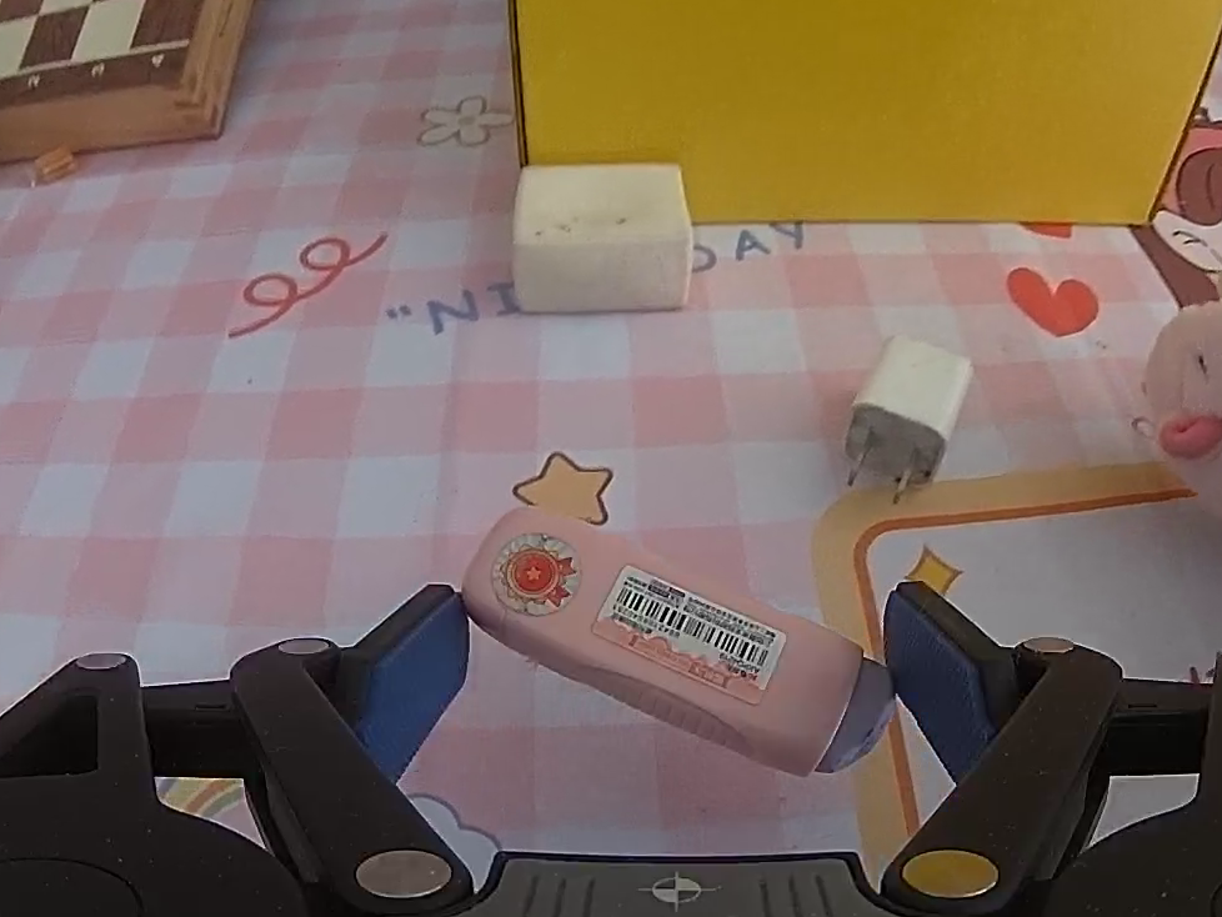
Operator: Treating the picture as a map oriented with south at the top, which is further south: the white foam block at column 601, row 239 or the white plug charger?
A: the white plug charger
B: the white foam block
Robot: B
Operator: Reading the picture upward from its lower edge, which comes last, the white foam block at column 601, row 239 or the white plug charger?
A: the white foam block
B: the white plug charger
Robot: A
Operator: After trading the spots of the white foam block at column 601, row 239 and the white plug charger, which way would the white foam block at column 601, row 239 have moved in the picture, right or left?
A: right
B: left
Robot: A
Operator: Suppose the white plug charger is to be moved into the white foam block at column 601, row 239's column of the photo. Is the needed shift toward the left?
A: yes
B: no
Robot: A
